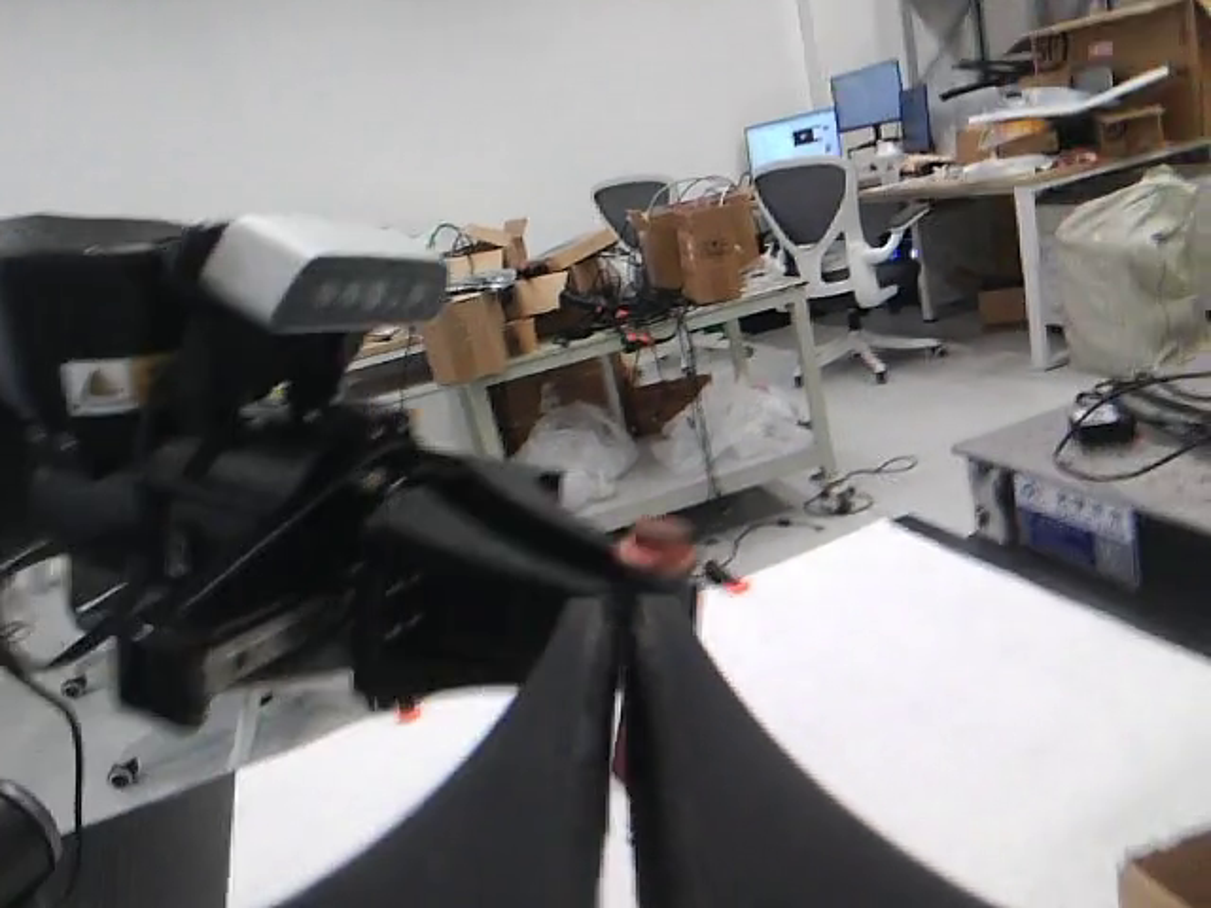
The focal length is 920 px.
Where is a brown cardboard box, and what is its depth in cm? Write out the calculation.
Pixel: (464, 339)
Opposite edges: (455, 297), (475, 376)
Apparent span = sqrt((475 - 455)**2 + (376 - 297)**2) = 81 px
Real span ~ 19.1 cm
Distance = focal length * real span / apparent span = 920 * 19.1 / 81 = 216.9 cm
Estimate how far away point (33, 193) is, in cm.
323.5
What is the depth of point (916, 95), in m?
3.807
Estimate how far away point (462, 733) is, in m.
0.691
